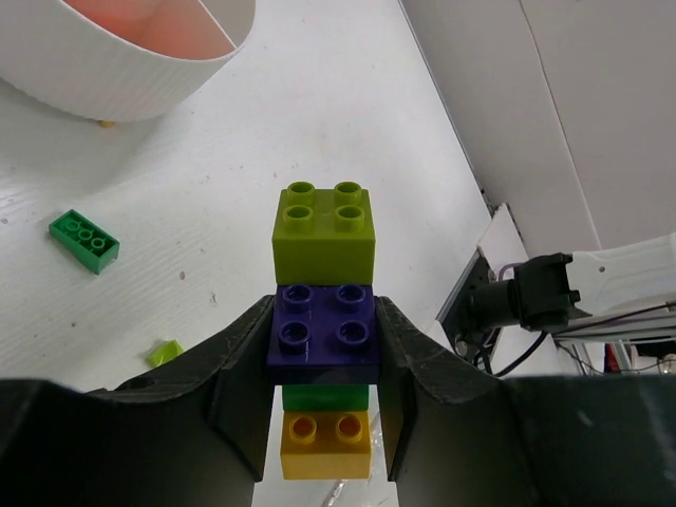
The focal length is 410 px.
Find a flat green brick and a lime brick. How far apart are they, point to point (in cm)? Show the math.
Flat green brick: pixel (83, 239), depth ≈ 22.2 cm
Lime brick: pixel (324, 226), depth ≈ 13.2 cm
Gap across the image ≈ 13.4 cm
Depth gap = 22.2 − 13.2 = 9.0 cm
Straight-line distance = √(gap across the image² + depth gap²) = √(13.4² + 9.0²) = 16.1 cm
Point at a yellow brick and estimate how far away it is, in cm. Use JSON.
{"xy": [325, 445], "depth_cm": 13.9}
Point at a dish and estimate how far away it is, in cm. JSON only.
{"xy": [138, 86], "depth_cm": 20.8}
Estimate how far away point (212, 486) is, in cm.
7.5
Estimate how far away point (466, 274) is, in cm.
59.7
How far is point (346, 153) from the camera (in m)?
0.450
